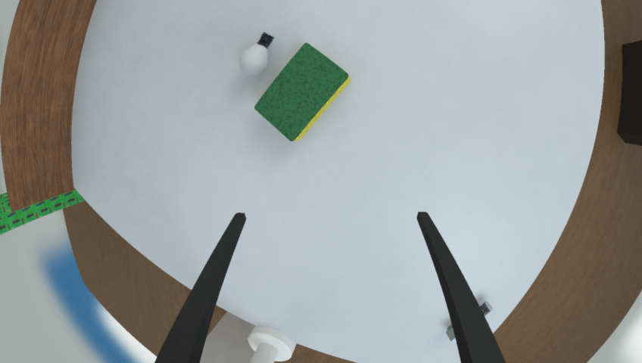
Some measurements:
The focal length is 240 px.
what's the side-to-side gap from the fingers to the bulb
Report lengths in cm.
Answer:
8.4 cm left
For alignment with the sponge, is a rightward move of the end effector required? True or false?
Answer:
false
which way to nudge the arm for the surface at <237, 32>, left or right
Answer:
left
